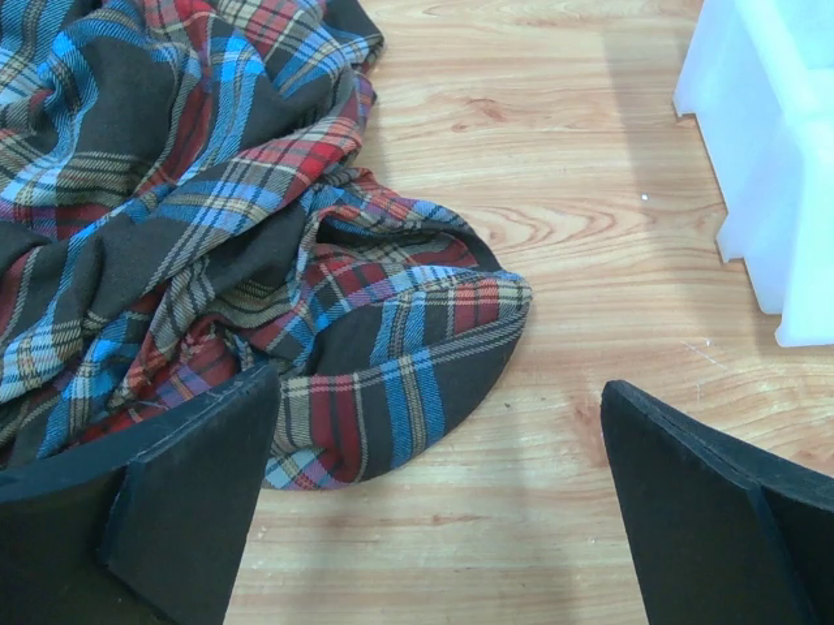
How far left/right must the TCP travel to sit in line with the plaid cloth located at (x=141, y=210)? Left: 10.7 cm.
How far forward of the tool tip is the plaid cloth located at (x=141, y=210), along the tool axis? 7.2 cm.
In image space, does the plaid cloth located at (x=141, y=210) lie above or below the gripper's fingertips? Above.
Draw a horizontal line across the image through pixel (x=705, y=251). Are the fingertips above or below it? Below.
